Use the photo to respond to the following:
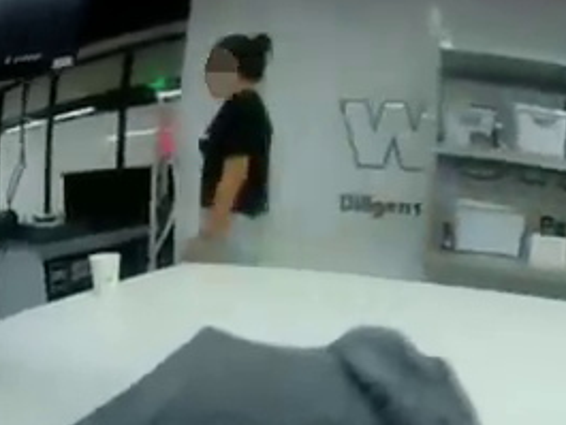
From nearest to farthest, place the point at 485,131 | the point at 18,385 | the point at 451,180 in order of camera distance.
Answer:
1. the point at 18,385
2. the point at 485,131
3. the point at 451,180

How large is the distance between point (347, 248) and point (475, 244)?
872mm

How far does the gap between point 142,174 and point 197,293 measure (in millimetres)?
2416

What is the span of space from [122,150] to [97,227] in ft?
4.534

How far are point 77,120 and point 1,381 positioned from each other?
4.113 metres

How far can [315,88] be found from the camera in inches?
116.81

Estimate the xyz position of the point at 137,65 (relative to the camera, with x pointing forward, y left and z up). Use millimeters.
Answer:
(3819, 1305, 1389)

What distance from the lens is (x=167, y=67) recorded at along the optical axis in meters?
3.723

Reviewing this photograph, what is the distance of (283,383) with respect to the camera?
47.9 centimetres

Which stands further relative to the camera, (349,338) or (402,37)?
(402,37)

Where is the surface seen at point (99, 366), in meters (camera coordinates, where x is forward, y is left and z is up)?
(0.535, 0.246, -0.189)

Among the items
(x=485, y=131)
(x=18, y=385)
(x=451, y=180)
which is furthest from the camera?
(x=451, y=180)

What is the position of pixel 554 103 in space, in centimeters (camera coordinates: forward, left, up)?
(248.7, -168.3, 80.3)

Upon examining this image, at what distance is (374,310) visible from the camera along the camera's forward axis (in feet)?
2.832

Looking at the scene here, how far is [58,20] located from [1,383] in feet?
1.757

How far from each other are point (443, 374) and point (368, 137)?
2.527m

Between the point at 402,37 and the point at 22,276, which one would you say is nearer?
the point at 22,276

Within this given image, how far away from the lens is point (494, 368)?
0.558 metres

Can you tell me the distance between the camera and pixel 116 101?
3911 millimetres

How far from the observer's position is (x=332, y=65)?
9.619 ft

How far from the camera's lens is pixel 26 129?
427.9 cm

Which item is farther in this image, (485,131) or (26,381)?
(485,131)

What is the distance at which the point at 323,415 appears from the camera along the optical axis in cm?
40.7
